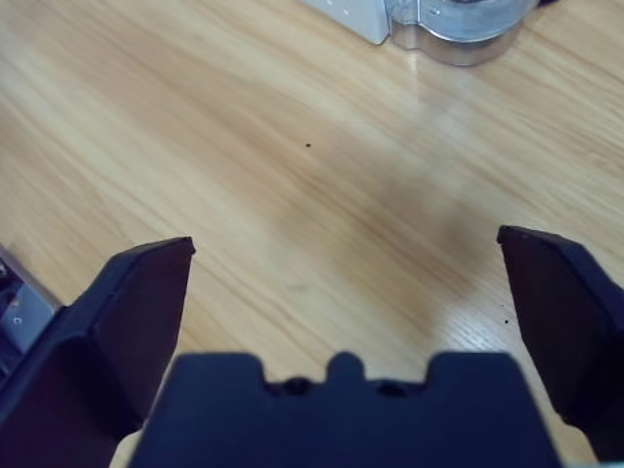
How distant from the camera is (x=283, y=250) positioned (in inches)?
10.11

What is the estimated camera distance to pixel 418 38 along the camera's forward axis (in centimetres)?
22.9

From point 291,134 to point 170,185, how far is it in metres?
0.092

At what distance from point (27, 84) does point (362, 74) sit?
264 millimetres

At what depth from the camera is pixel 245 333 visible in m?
0.258

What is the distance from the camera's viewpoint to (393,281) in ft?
0.772

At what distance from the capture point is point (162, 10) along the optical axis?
0.992 feet

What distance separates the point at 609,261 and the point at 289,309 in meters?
0.186

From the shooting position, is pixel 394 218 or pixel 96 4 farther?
pixel 96 4

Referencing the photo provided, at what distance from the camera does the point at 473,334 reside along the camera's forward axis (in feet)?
0.719

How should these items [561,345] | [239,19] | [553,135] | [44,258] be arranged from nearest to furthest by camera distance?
[561,345]
[553,135]
[239,19]
[44,258]

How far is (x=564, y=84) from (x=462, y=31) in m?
0.070

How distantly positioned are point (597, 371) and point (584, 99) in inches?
7.99

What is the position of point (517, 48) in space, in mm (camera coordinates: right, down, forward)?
(120, -108, 229)

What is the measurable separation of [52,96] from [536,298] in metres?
0.359

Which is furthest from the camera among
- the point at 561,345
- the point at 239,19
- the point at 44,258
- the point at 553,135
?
the point at 44,258

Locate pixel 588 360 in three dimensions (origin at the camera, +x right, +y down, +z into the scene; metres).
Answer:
(0.054, 0.025, 0.072)

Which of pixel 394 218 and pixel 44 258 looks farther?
pixel 44 258

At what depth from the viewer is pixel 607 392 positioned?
0.237 ft

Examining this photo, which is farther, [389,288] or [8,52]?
[8,52]

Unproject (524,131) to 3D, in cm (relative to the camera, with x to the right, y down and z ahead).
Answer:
(12.2, -5.9, 22.3)

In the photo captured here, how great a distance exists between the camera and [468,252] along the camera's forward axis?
225mm

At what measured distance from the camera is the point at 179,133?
0.287 m
